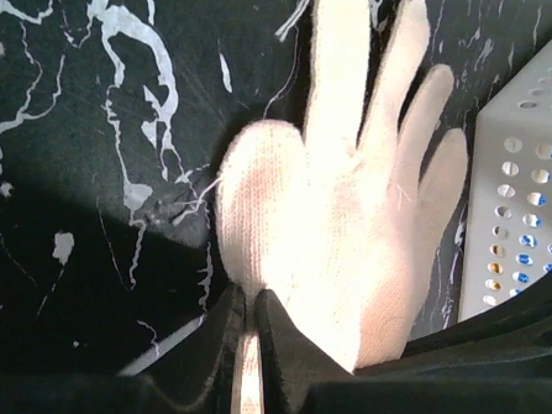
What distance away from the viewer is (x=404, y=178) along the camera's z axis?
7.71 inches

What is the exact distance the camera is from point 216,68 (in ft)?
0.410

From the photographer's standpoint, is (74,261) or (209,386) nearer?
(209,386)

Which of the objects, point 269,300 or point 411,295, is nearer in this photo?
point 269,300

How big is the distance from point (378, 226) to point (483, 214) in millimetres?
143

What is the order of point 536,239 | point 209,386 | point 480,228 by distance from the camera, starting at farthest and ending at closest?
point 480,228, point 536,239, point 209,386

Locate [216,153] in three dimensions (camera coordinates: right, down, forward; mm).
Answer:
(-16, -14, 133)

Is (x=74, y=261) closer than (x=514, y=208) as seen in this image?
Yes

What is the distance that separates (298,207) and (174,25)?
0.202 feet

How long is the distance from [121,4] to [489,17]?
21.1 centimetres

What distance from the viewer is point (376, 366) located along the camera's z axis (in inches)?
7.75

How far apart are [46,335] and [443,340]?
0.153 meters

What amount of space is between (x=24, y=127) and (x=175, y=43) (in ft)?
0.132

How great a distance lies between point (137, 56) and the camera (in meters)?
0.107

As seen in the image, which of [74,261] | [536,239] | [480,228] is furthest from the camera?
[480,228]

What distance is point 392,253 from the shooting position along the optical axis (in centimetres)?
19.0

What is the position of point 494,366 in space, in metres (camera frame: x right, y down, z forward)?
(0.083, 0.061, 0.184)

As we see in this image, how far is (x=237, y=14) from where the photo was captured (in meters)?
0.125

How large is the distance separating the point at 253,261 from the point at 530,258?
0.224m

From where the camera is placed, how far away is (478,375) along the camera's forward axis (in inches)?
7.36

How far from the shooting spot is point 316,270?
157mm

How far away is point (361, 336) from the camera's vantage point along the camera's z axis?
0.619 ft

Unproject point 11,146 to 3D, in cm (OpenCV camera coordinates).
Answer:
(-5.1, -1.2, 9.1)
